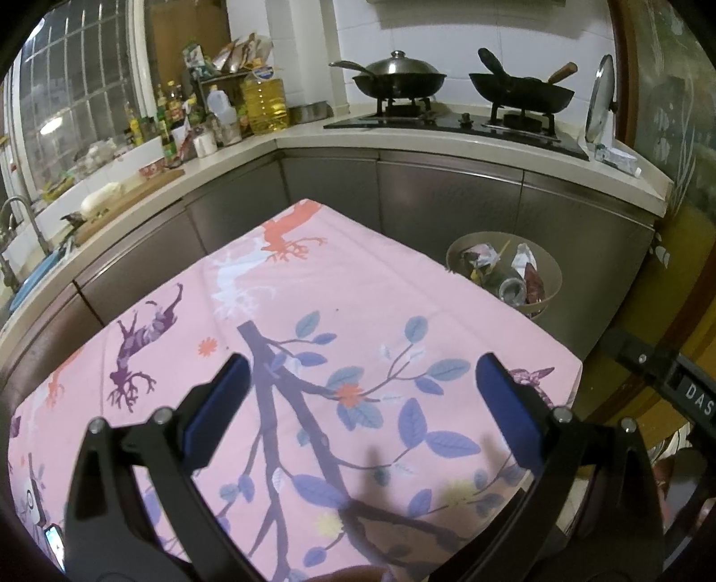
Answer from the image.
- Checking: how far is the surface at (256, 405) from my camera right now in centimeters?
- About 25.6 cm.
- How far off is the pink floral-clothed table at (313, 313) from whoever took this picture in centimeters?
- Maybe 34.6 cm.
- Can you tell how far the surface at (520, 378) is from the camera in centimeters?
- I'd estimate 25.4 cm.
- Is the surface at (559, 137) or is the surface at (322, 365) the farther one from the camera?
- The surface at (559, 137) is further away.
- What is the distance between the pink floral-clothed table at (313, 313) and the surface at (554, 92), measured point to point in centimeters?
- Around 73.8 cm, point to point.
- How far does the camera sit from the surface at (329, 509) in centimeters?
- Looks like 18.1 cm.
